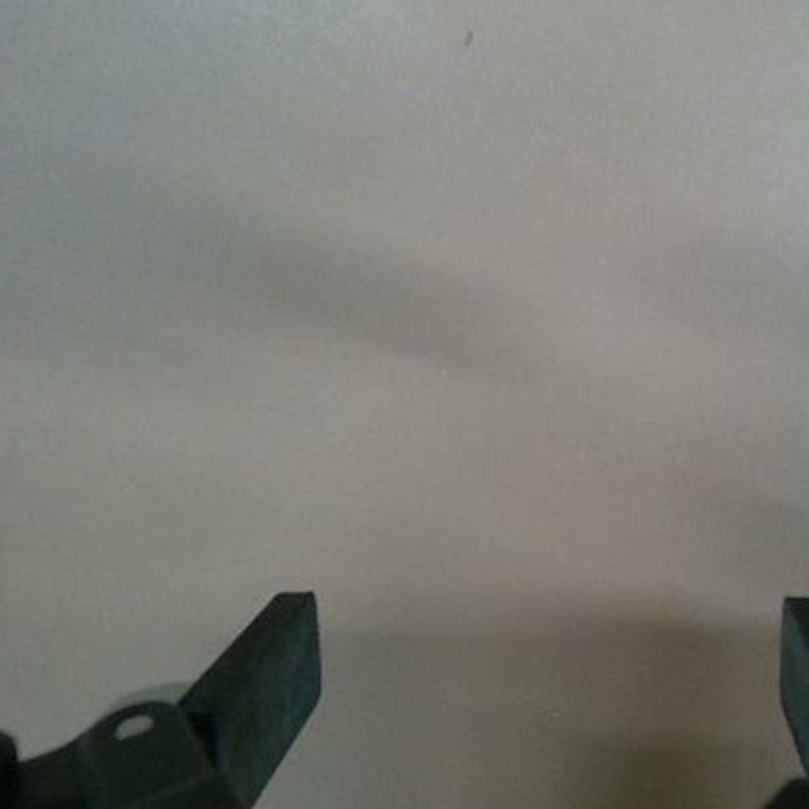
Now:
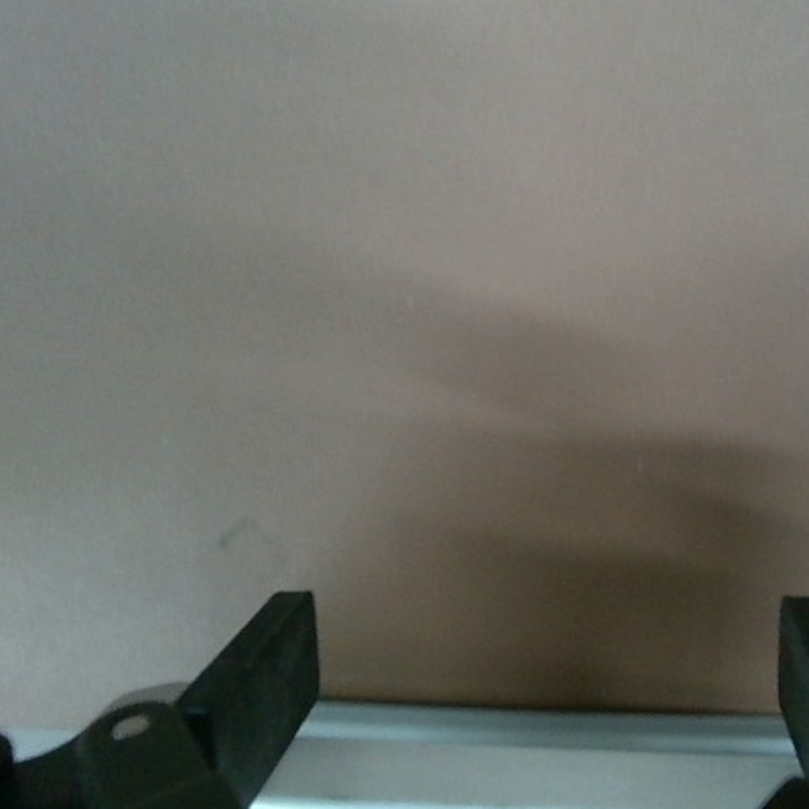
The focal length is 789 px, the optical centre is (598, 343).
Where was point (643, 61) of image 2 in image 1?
[736, 577]
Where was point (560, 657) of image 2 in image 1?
out of view
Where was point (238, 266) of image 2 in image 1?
[429, 699]
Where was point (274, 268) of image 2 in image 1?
[456, 700]
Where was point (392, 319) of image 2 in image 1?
[542, 732]
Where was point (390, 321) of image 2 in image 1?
[540, 733]
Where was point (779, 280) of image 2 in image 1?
out of view
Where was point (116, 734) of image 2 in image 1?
on the gripper
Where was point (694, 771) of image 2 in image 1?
out of view
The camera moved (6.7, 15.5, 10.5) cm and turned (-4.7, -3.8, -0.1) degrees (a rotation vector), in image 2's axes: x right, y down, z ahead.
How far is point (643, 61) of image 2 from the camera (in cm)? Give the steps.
Same point in image 1: (736, 577)
Lens distortion: small
Corrected for the turn = (736, 577) rotated by (4.7, 3.8, 0.1) degrees = (787, 511)
Disparity in y = 511 - 61 = 450 px
Pixels from centre = 511 - 343 = 168 px
Depth = (focal length * move down - pixels from centre * move ahead) / disparity = (789 * 15.5 - 168 * 10.5) / 450 = (12229.5 - 1764) / 450 = 10465.5 / 450 = 23.3 cm
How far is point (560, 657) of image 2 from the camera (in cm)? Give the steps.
Same point in image 1: out of view, so can't triangulate
Depth by eye: about 31.3 cm
